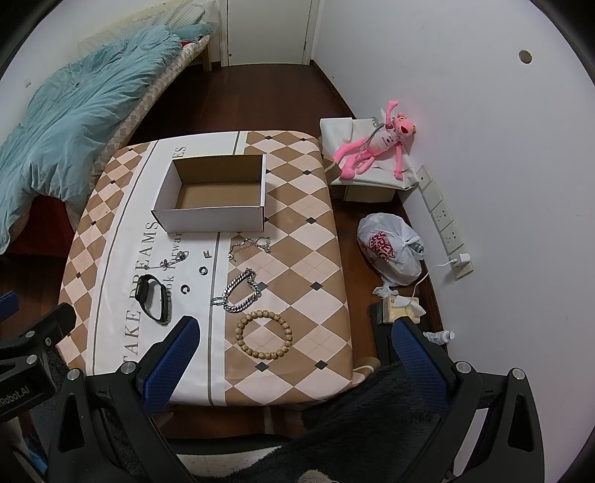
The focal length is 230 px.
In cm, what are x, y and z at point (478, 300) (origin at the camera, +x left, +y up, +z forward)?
(-56.9, -14.7, 53.1)

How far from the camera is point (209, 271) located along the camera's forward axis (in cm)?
34.2

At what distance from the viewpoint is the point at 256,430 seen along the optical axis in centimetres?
55.7

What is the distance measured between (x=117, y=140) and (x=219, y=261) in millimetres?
613

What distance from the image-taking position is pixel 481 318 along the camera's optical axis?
0.512m

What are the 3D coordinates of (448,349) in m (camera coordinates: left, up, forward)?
(-0.565, -0.357, 0.650)

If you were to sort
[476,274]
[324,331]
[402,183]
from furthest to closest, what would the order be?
1. [402,183]
2. [476,274]
3. [324,331]

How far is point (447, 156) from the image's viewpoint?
600 mm

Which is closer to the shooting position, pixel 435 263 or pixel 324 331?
pixel 324 331

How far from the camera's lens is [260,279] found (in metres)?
0.345

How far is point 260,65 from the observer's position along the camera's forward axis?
5.757 feet

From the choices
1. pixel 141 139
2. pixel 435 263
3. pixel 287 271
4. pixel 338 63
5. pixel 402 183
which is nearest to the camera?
pixel 287 271

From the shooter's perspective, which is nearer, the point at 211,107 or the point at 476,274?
the point at 476,274

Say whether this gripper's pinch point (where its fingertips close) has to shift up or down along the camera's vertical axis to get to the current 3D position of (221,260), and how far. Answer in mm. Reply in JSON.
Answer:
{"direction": "up", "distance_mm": 24}

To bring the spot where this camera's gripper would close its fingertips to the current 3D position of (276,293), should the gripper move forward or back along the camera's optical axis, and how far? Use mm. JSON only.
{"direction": "forward", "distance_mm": 209}

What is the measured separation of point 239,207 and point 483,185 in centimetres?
65.8

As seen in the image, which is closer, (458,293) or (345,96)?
(458,293)

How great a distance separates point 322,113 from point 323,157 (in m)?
1.061

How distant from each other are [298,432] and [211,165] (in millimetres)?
761

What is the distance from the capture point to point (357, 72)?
1042 mm

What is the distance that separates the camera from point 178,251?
34.7cm

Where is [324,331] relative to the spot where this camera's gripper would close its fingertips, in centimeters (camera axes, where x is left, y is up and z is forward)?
(-4.2, -7.8, 19.0)

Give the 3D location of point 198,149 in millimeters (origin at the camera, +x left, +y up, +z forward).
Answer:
(226, 242, 463)

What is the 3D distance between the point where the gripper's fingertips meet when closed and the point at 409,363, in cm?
6.8

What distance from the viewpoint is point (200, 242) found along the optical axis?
362 mm

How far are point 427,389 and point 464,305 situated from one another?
740mm

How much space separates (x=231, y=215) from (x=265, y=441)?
0.362 metres
